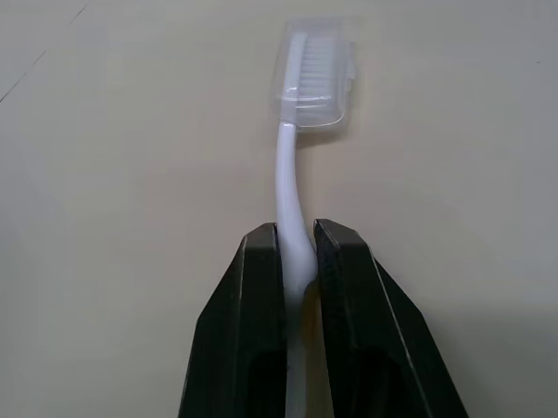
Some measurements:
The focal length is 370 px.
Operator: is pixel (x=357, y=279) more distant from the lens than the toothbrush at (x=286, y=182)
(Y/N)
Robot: N.
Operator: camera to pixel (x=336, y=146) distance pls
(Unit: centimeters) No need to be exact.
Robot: 13 cm.
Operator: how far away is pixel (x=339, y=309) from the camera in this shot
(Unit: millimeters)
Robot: 66 mm.
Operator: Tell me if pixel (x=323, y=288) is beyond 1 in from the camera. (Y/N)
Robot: Y.
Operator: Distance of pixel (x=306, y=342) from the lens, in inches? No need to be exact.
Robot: 3 in.
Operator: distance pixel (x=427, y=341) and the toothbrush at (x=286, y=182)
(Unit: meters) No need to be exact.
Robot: 0.06 m.
